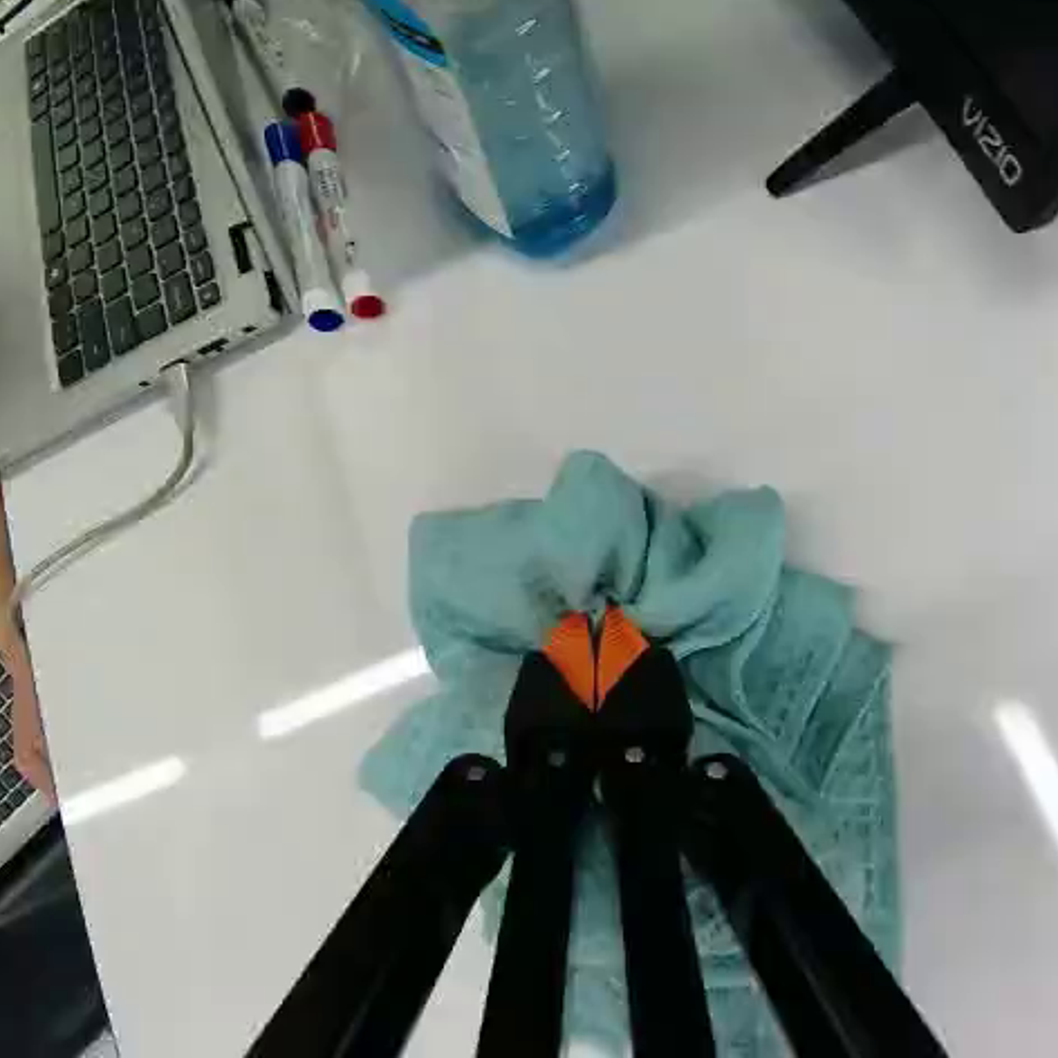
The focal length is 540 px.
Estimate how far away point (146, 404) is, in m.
0.274
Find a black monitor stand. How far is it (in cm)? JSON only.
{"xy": [891, 95], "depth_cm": 20.0}
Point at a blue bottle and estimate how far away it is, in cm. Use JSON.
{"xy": [492, 50], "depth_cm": 15.7}
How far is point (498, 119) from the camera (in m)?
0.177
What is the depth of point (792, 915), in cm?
9.3
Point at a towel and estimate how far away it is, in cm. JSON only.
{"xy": [785, 682], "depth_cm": 19.4}
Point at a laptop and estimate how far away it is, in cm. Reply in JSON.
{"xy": [108, 249], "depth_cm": 27.8}
